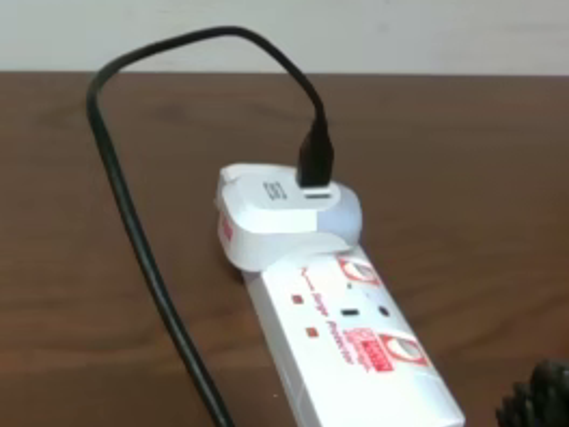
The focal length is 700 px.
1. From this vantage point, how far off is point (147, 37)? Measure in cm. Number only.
59
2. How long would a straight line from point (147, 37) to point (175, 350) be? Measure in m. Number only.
0.34
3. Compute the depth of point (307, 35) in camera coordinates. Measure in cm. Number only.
63
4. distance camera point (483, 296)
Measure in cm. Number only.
41
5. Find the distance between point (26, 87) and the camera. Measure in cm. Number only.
55
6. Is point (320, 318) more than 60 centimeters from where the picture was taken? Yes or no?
No
